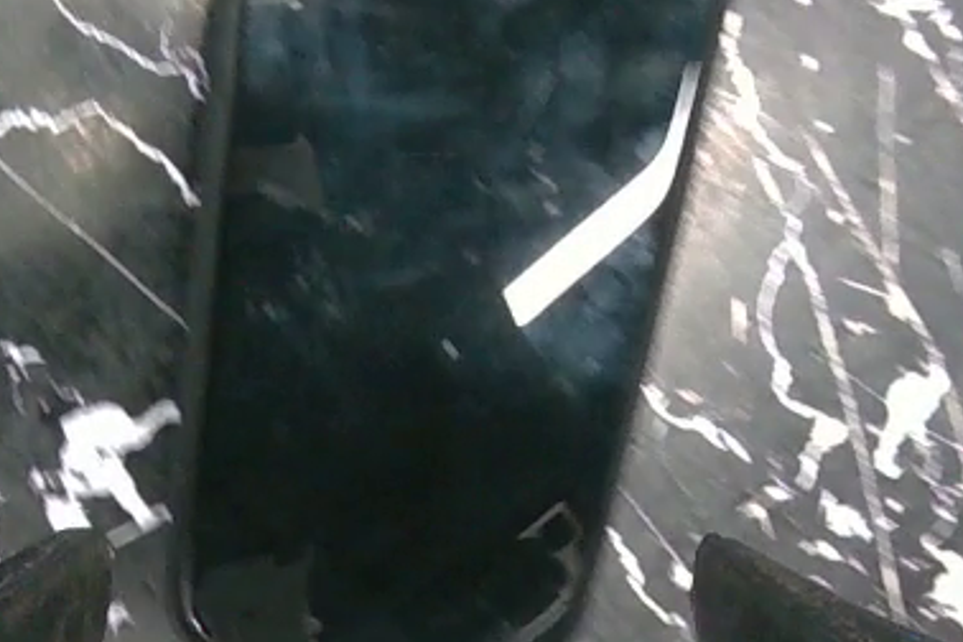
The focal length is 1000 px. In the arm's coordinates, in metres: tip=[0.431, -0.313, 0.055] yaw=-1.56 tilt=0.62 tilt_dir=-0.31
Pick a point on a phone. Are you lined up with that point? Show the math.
Phone: pixel (467, 52)
Going straight down, the gripper lands at: (368, 499)
Error right in the picture: about 0.015 m
Error up in the picture: about 0.073 m
Picture right, in the arm's axes = (cos(yaw), sin(yaw)) = (cos(-1.56), sin(-1.56)) = (0.011, -1.000)
Picture up, in the arm's axes = (-sin(yaw), cos(yaw)) = (1.000, 0.011)
Move = error right * picture right + error up * picture up = 0.015 * (0.011, -1.000) + 0.073 * (1.000, 0.011) = (0.073, -0.014) m
Goal = tip + move = (0.431, -0.313) + (0.073, -0.014) = (0.504, -0.327) m
Distance to move = sqrt(0.073^2 + (-0.014)^2) = 0.074 m
Lined up (within 0.02 m)? 0.074 >= 0.02, so no
